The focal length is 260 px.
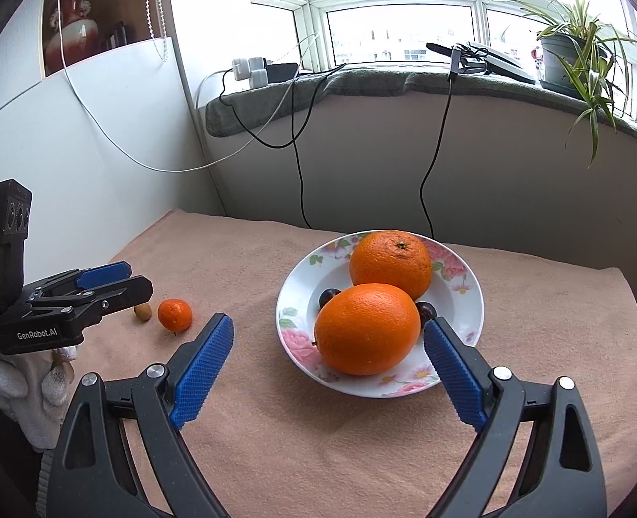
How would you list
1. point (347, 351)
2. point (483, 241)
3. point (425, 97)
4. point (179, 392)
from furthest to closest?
1. point (483, 241)
2. point (425, 97)
3. point (347, 351)
4. point (179, 392)

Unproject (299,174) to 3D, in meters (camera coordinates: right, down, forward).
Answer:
(-0.034, -0.152, 0.455)

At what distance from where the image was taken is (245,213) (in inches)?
24.10

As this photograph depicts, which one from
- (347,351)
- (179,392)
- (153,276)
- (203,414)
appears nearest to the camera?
(179,392)

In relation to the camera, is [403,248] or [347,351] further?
[403,248]

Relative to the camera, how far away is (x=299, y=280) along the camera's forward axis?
0.822 feet

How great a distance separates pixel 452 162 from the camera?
339mm

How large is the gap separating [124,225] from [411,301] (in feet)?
1.672

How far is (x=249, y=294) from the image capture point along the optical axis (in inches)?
11.10

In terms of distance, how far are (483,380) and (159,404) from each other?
9.7 centimetres

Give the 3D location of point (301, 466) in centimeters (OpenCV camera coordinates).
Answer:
(-1.3, 14.7, 14.1)

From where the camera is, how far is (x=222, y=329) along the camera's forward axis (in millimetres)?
102

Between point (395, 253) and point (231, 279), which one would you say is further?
point (231, 279)

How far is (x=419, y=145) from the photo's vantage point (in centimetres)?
34.5

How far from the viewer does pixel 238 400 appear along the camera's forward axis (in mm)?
192

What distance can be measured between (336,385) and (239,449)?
9.6 centimetres

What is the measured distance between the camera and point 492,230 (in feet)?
1.233

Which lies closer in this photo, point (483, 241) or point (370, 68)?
point (370, 68)

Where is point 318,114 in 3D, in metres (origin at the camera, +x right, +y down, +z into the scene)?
(-0.001, -0.233, 0.376)

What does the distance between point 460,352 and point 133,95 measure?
1.967ft

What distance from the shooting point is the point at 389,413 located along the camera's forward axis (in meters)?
0.162

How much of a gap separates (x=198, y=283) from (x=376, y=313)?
24.8 centimetres

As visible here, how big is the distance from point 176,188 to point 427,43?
1.871 ft
